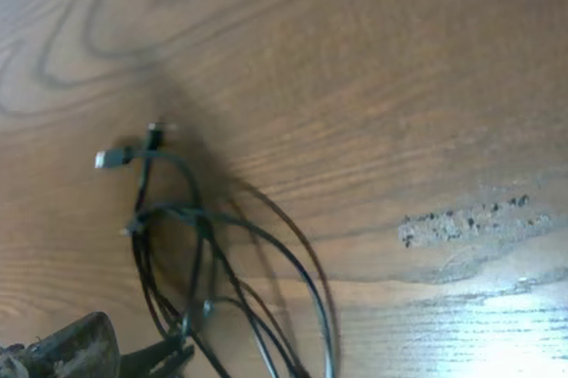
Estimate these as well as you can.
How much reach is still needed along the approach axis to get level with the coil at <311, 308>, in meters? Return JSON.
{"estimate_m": 0.182}
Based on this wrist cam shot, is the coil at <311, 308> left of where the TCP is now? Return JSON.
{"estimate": true}
